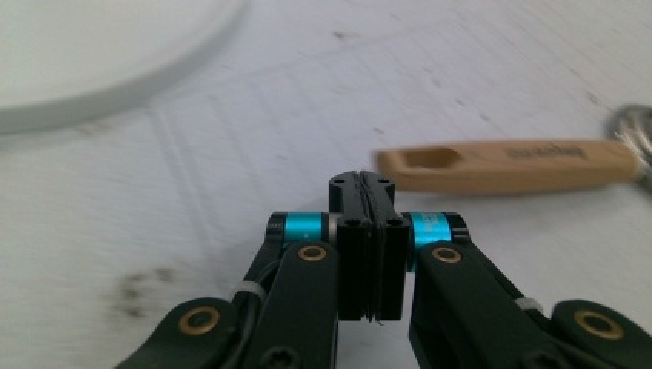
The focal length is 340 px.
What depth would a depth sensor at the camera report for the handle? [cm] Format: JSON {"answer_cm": 12.7}
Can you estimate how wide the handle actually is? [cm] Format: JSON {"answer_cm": 2.2}
